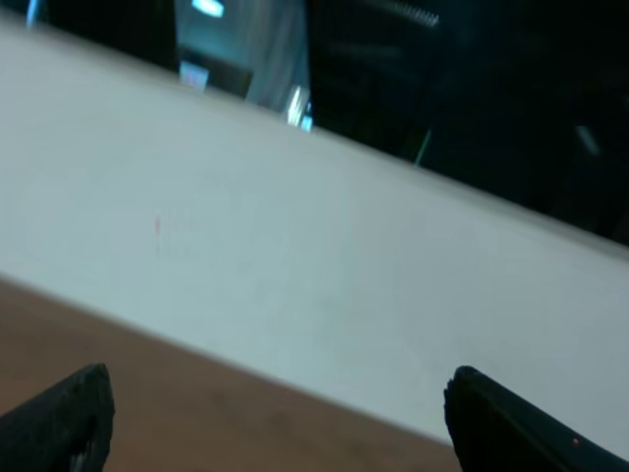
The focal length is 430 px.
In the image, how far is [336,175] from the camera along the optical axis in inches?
23.79

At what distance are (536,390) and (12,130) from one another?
2.883 feet

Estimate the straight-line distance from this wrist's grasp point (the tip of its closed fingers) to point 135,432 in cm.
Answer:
42.2

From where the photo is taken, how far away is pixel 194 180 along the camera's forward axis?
60.7cm

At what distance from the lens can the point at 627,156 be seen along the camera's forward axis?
675mm

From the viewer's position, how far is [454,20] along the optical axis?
641 millimetres

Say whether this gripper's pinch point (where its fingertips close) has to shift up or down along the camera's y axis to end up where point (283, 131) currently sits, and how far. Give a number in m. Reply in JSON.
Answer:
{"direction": "up", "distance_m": 0.180}

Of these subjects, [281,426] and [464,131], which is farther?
[464,131]

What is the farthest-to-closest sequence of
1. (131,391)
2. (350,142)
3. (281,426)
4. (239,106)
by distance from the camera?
(350,142), (239,106), (281,426), (131,391)

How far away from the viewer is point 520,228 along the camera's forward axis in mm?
620

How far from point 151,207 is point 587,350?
2.234ft

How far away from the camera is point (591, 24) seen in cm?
66.4

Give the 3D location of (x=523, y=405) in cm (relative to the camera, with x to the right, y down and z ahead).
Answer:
(3.6, 2.9, 7.6)

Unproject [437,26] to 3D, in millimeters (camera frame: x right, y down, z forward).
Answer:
(178, -308, 639)

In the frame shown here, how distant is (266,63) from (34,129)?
35.8 cm

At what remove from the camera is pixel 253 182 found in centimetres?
60.6

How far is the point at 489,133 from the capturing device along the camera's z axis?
0.656 meters

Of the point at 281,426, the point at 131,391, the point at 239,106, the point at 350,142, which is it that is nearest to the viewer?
the point at 131,391

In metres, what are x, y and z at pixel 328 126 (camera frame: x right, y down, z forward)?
(0.019, -0.163, 0.637)

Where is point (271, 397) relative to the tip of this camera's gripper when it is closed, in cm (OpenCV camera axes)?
(-5.3, 19.6, 50.4)

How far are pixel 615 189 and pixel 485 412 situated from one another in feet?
2.417

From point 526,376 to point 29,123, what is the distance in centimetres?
83.3

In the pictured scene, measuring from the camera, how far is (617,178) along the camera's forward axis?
0.676 metres

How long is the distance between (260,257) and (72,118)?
34.2 cm

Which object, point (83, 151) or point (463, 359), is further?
point (463, 359)

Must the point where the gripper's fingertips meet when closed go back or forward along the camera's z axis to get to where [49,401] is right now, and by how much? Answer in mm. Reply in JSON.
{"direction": "back", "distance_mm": 26}

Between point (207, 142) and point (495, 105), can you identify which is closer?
point (207, 142)
